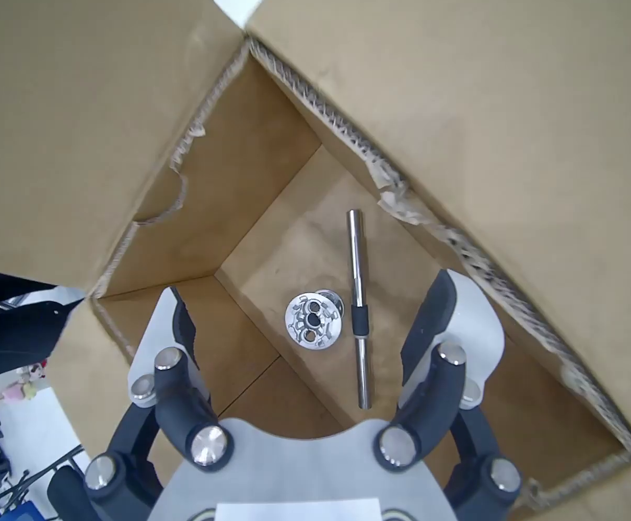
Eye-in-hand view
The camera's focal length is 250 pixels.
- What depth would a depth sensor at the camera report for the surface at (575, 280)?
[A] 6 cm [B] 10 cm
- B
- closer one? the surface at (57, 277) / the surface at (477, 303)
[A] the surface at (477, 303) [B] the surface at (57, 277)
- A
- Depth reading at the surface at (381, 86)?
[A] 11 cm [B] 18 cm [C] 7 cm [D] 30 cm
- A
